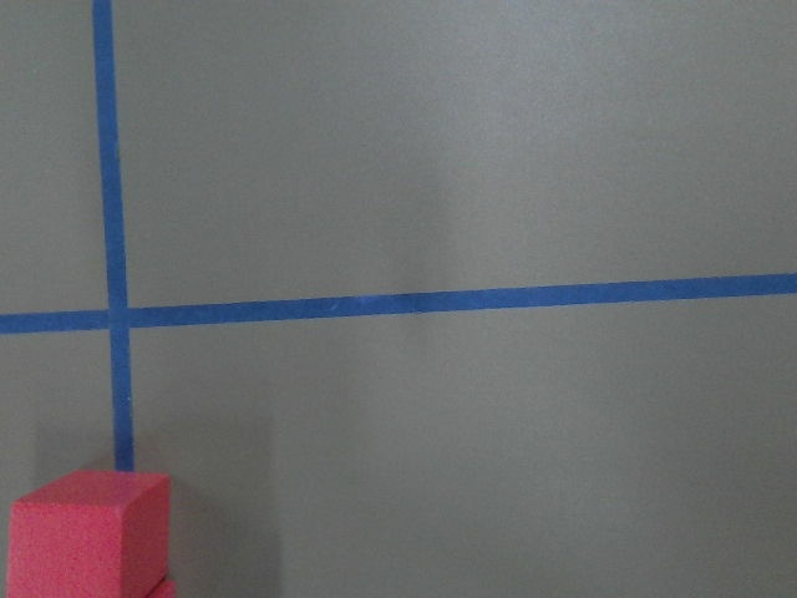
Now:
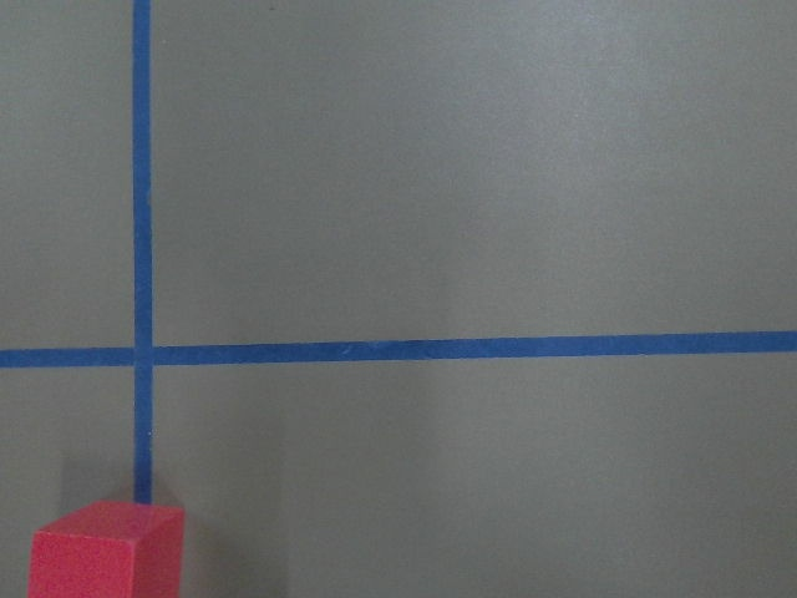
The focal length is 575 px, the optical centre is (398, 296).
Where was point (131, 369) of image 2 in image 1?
[106, 332]
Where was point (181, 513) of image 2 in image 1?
[166, 479]
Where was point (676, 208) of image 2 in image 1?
[664, 154]
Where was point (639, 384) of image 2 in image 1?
[629, 331]
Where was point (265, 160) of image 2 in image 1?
[241, 109]
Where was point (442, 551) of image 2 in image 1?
[437, 504]
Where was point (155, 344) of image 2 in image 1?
[130, 306]
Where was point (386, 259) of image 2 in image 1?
[372, 211]
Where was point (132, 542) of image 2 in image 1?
[117, 510]
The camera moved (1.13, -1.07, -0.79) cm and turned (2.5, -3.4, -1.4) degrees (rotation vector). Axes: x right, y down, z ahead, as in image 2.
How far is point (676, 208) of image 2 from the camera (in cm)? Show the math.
Match in image 1: (664, 154)
Lens distortion: small
Without the rotation = (664, 154) rotated by (-2.5, 3.4, 1.4) degrees = (707, 184)
Parallax in x = 707 − 676 = 31 px
Pixels from centre = 707 − 398 = 309 px
Depth = (focal length × move right − pixels from centre × move ahead) ÷ parallax = (575 × 1.13 − 309 × (-0.79)) ÷ 31 = (649.75 − (-244.11)) ÷ 31 = 893.86 ÷ 31 = 28.8 cm
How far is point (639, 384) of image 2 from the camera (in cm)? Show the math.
Match in image 1: (629, 331)
Lens distortion: small
Without the rotation = (629, 331) rotated by (-2.5, 3.4, 1.4) degrees = (669, 364)
Parallax in x = 669 − 639 = 30 px
Pixels from centre = 669 − 398 = 271 px
Depth = (focal length × move right − pixels from centre × move ahead) ÷ parallax = (575 × 1.13 − 271 × (-0.79)) ÷ 30 = (649.75 − (-214.09)) ÷ 30 = 863.84 ÷ 30 = 28.8 cm
